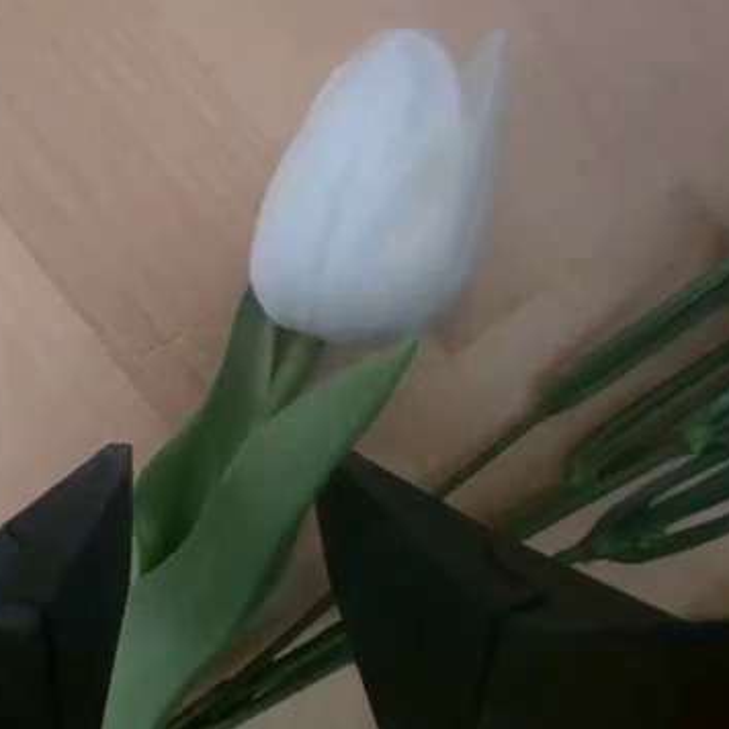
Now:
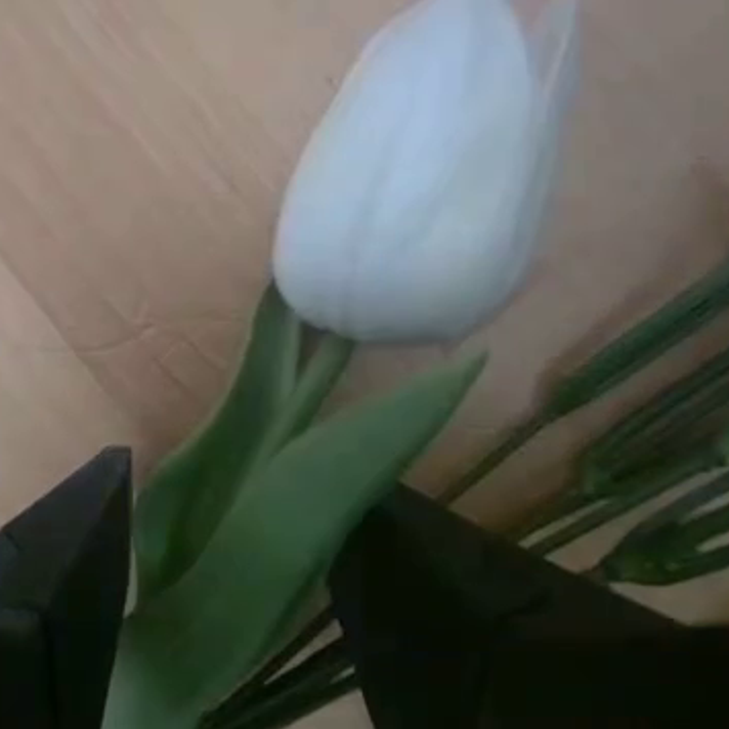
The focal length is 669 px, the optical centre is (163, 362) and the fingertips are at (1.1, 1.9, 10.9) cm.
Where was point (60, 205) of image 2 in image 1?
[96, 223]
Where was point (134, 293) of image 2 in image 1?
[164, 304]
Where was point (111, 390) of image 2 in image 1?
[144, 390]
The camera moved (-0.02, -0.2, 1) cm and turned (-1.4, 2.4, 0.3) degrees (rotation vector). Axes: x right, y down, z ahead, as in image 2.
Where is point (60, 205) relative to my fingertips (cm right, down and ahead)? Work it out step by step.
Same point in image 1: (96, 223)
Lens distortion: small
With the camera's turn undone = (96, 223) rotated by (1.4, -2.4, -0.3) degrees = (66, 206)
Parallax in x = 66 - 60 = 6 px, too small to triangulate
Depth by eye ~ 9.7 cm
Right of the camera = (x - centre x) * depth / focal length = (60 - 163) * 9.7 / 669 = -1.5 cm
Down from the camera = (y - centre y) * depth / focal length = (205 - 362) * 9.7 / 669 = -2.3 cm
From the fingertips = (right, down, depth) - fingertips = (-1.5, -2.3, 9.7) - (1.1, 1.9, 10.9) = (-2.6, -4.2, -1.2) cm
Between the fingers? no
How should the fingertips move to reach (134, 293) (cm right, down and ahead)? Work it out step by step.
Same point in image 1: (164, 304)
Lens distortion: small
With the camera's turn undone = (164, 304) rotated by (1.4, -2.4, -0.3) degrees = (136, 288)
Parallax in y = 288 - 293 = -5 px, too small to triangulate
Depth by eye ~ 9.8 cm
Right of the camera = (x - centre x) * depth / focal length = (134 - 163) * 9.8 / 669 = -0.4 cm
Down from the camera = (y - centre y) * depth / focal length = (293 - 362) * 9.8 / 669 = -1.0 cm
From the fingertips = (right, down, depth) - fingertips = (-0.4, -1.0, 9.8) - (1.1, 1.9, 10.9) = (-1.5, -2.9, -1.1) cm
Between the fingers? no
